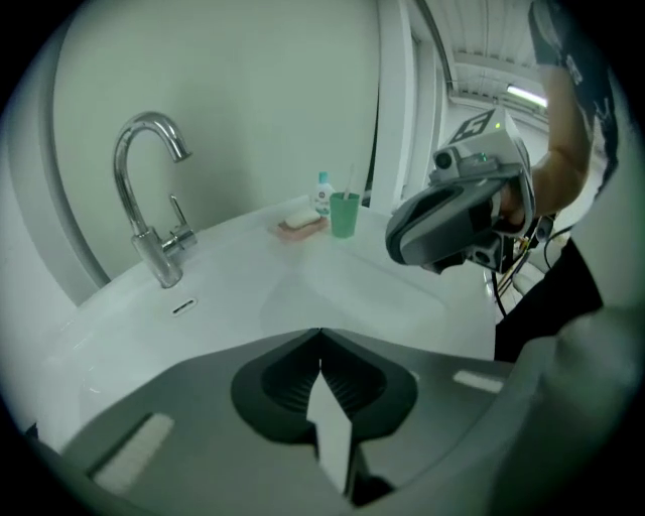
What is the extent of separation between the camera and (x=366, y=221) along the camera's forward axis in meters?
0.404

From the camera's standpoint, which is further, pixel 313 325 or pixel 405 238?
pixel 313 325

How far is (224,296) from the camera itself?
8.88 inches

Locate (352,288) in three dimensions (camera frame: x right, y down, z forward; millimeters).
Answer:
(52, 53, 247)

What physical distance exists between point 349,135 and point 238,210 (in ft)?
2.420

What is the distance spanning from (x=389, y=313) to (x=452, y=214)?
0.178 m

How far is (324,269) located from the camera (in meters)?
0.278

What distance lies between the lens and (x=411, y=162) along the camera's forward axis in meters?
1.562

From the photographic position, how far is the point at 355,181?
99.2 cm

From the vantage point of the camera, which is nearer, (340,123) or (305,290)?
(305,290)

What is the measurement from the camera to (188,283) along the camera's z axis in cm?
22.1

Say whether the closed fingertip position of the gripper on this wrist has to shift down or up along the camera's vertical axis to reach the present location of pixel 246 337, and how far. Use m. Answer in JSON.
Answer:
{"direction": "down", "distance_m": 0.058}

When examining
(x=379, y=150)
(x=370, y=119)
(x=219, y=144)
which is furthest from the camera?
(x=379, y=150)

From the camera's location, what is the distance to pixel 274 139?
0.455 meters

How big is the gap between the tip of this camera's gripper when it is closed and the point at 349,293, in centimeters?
13.5

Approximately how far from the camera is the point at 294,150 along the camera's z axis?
54.0cm

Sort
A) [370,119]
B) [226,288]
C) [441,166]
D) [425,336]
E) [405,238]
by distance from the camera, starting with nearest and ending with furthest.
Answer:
1. [405,238]
2. [441,166]
3. [425,336]
4. [226,288]
5. [370,119]

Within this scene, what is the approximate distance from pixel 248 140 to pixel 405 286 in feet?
1.949

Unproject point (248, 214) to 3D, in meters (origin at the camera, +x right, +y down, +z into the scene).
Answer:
(-0.175, -0.104, 0.337)

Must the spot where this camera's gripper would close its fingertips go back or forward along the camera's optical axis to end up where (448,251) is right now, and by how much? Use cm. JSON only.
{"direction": "back", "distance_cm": 3.0}

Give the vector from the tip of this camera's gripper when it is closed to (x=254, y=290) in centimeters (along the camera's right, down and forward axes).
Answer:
(-12.0, 0.3, 13.0)

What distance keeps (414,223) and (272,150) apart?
58.1cm

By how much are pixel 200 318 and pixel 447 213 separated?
12.76 inches

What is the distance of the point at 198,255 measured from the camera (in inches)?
10.35

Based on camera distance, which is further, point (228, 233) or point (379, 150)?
point (379, 150)

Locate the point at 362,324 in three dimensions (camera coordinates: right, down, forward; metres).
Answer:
(0.058, 0.095, 0.201)

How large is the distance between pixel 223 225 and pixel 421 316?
412 millimetres
